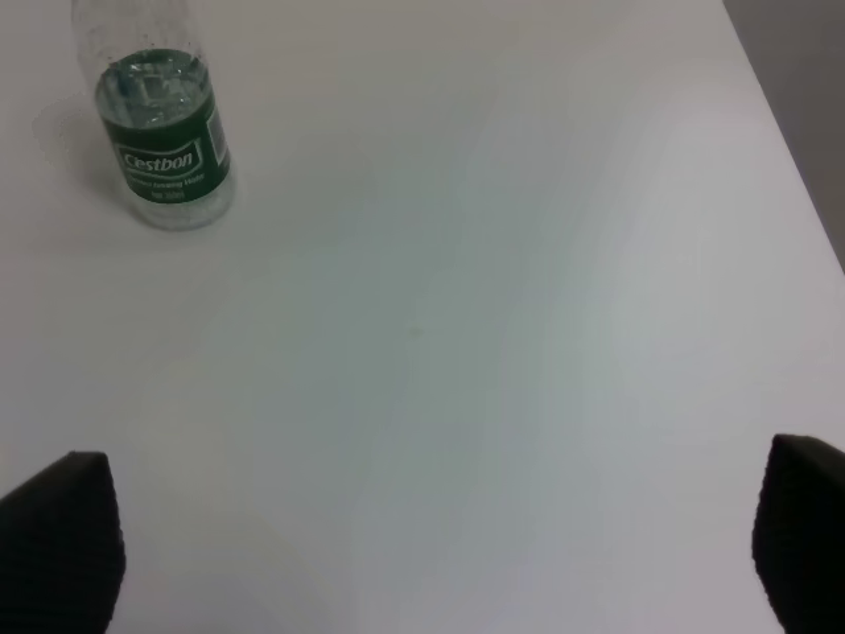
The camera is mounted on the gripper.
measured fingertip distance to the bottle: 31 cm
